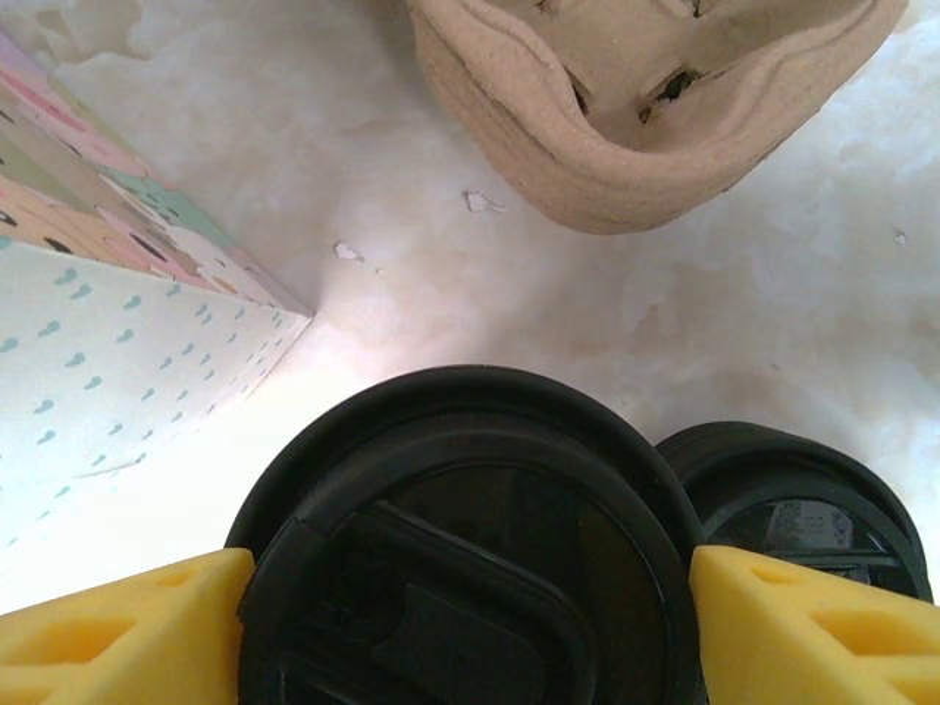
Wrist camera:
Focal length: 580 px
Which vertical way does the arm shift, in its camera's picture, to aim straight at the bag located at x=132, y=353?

Up.

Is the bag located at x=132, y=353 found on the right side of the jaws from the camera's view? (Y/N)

N.

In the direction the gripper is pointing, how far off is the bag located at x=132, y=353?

Approx. 4.0cm.

